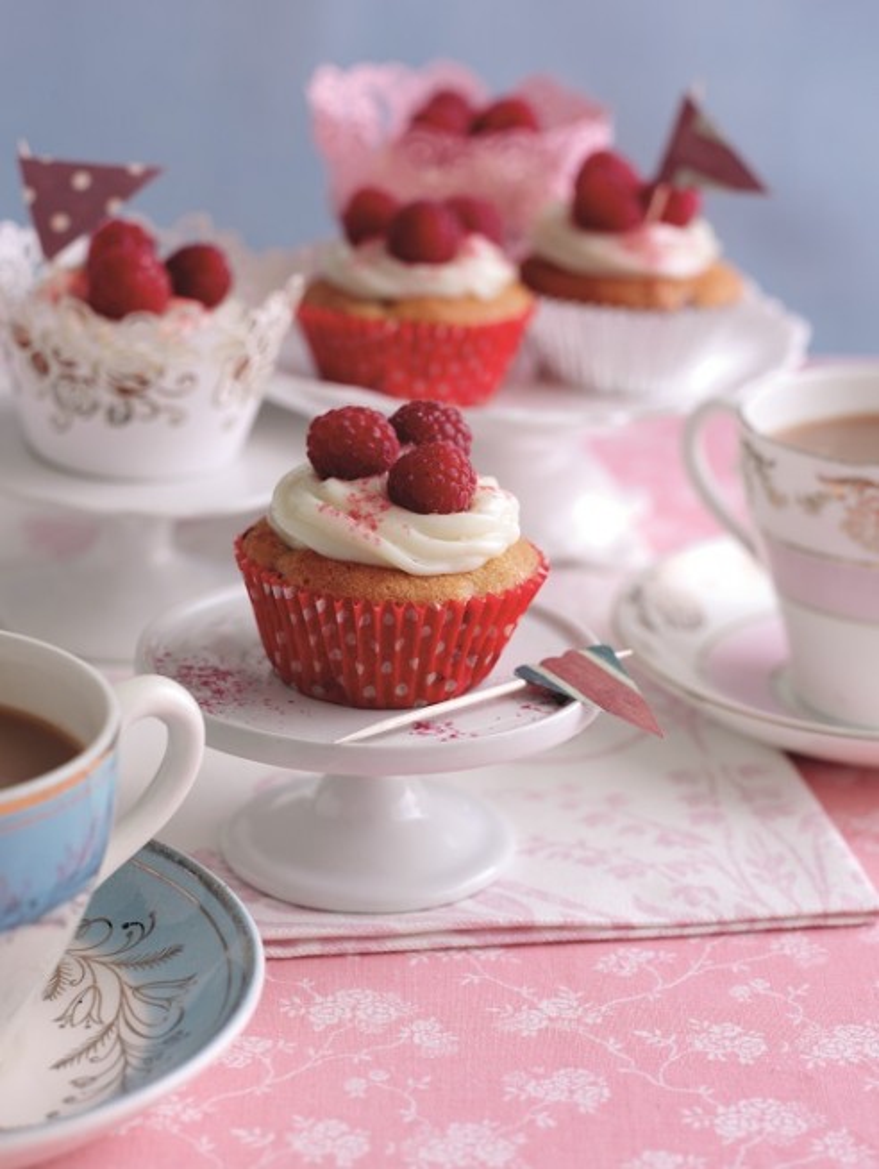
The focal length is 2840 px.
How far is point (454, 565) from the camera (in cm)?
66.2
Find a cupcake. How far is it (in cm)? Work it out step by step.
Location: (386, 562)
Edge pixels: (365, 705), (418, 401)
Apparent size = √((418 - 365)² + (705 - 401)²) = 309 px
Physical size ≈ 7.2 cm
Depth = focal length · physical size / apparent size = 2840 · 7.2 / 309 = 66.2 cm
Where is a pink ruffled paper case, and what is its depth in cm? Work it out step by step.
Location: (447, 158)
Edge pixels: (311, 122), (608, 143)
Apparent size = √((608 - 311)² + (143 - 122)²) = 298 px
Physical size ≈ 10.8 cm
Depth = focal length · physical size / apparent size = 2840 · 10.8 / 298 = 102.9 cm
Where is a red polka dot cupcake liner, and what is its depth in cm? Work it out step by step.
Location: (379, 640)
Edge pixels: (261, 637), (504, 644)
Apparent size = √((504 - 261)² + (644 - 637)²) = 243 px
Physical size ≈ 5.7 cm
Depth = focal length · physical size / apparent size = 2840 · 5.7 / 243 = 66.6 cm
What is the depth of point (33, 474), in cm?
79.2
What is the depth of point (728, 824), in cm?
72.0
